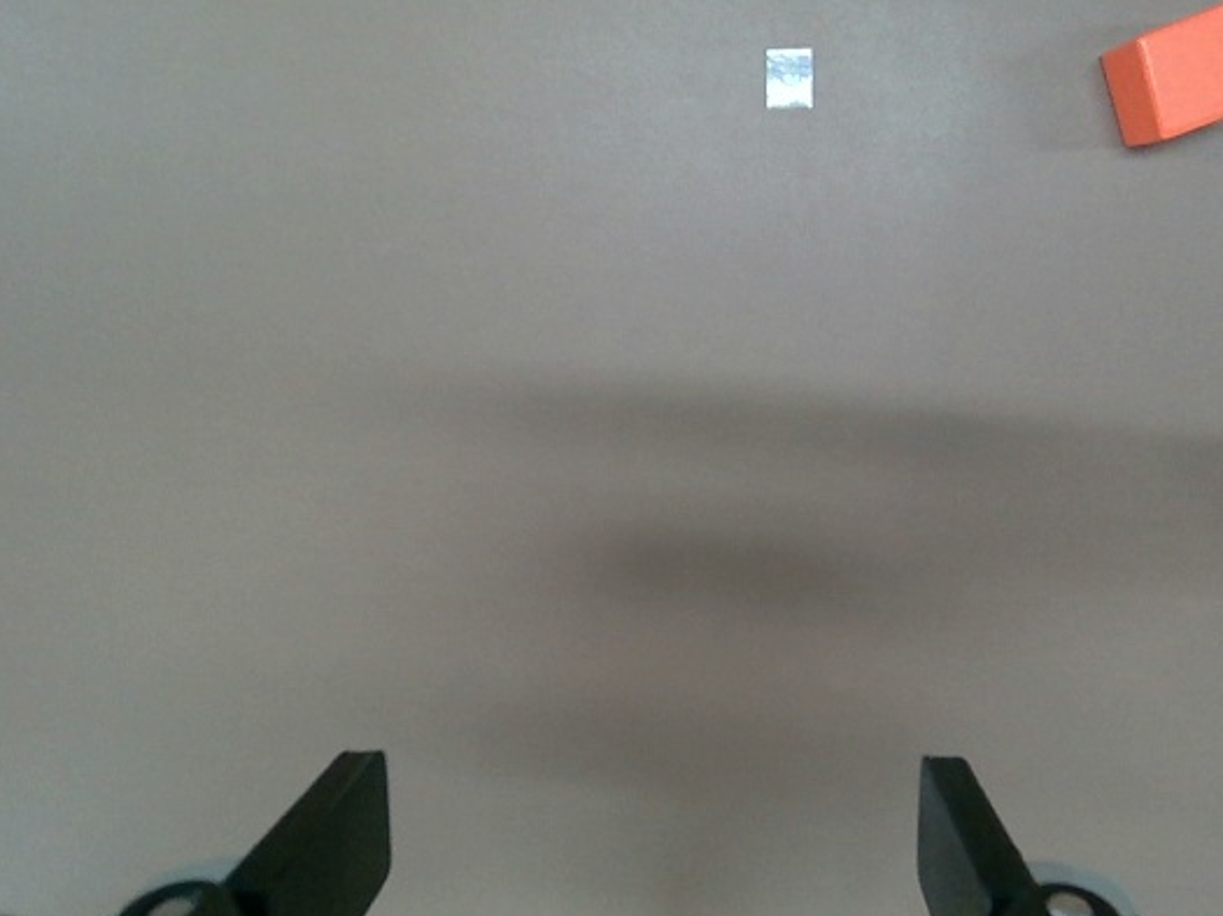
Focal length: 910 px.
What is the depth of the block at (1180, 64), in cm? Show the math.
Actual span ≈ 5.0 cm
Opposite edges: (1166, 26), (1204, 127)
Span in pixels = sqrt((1204 - 1166)^2 + (127 - 26)^2) = 108 px
Depth = focal length * actual span / span in pixels = 910 * 5.0 / 108 = 42.1 cm
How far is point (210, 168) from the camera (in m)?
0.498
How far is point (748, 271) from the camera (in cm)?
49.5
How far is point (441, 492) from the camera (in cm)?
53.9
